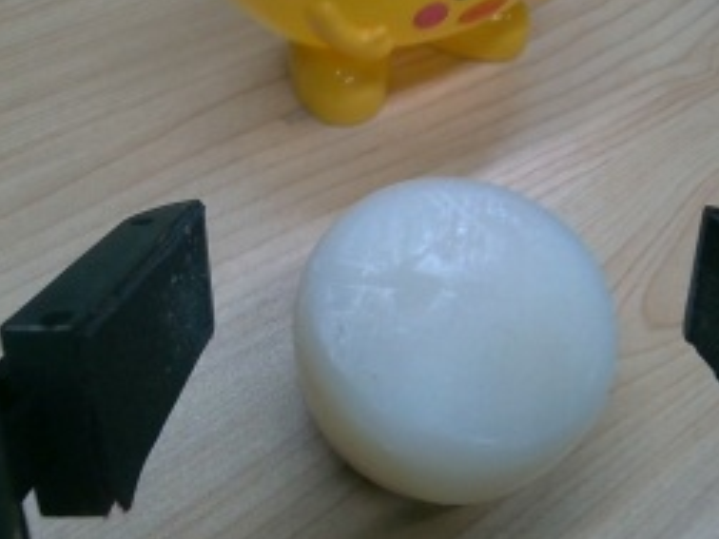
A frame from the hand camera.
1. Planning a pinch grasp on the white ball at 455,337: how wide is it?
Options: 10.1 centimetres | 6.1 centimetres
6.1 centimetres
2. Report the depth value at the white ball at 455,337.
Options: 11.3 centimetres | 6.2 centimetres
11.3 centimetres
